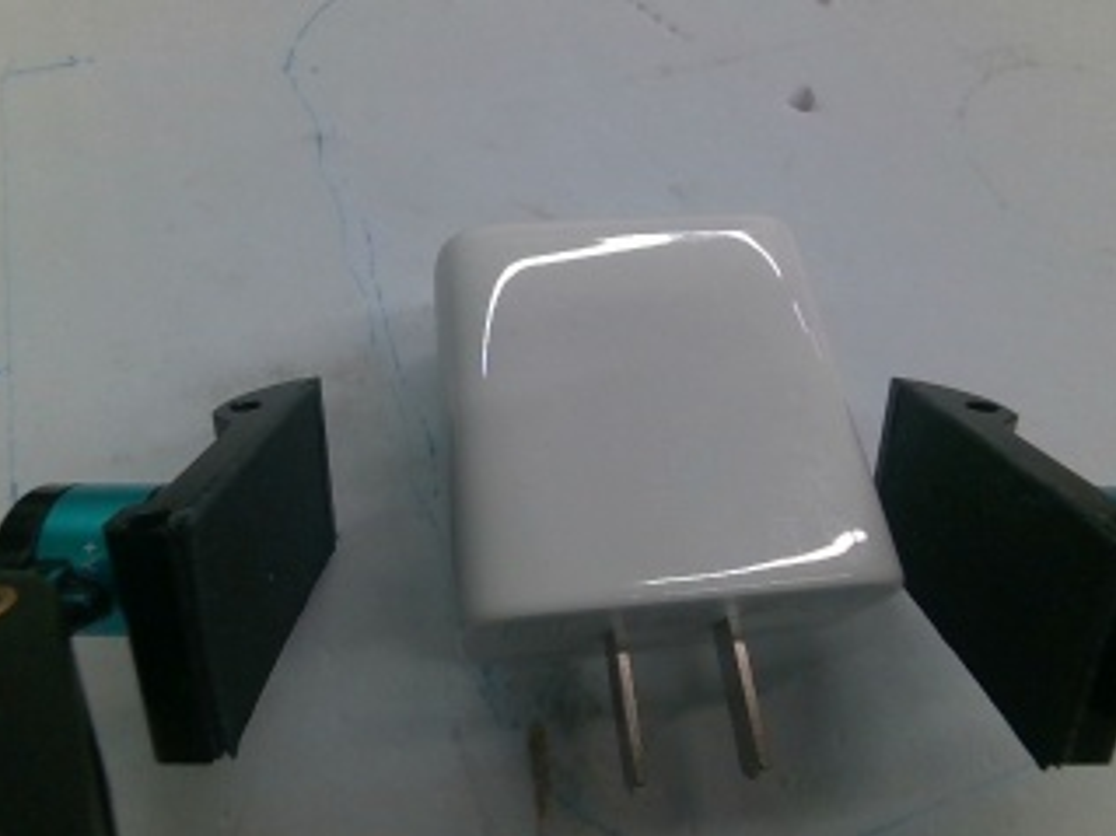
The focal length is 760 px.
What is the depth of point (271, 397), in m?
0.088
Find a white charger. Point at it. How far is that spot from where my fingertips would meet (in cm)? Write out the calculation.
Where the fingertips would meet: pixel (600, 470), depth ~ 11.4 cm
White charger: pixel (673, 522), depth ~ 7.7 cm
Forward = object depth - fingertip depth = 7.7 - 11.4 = -3.7 cm
Right of the fingertips ~ 0.4 cm
Down from the fingertips ~ 0.3 cm
Straight-line distance = sqrt(forward**2 + right**2 + down**2) = sqrt((-3.7)**2 + 0.4**2 + 0.3**2) = 3.7 cm
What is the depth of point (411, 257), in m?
0.124
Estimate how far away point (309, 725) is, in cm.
9.1
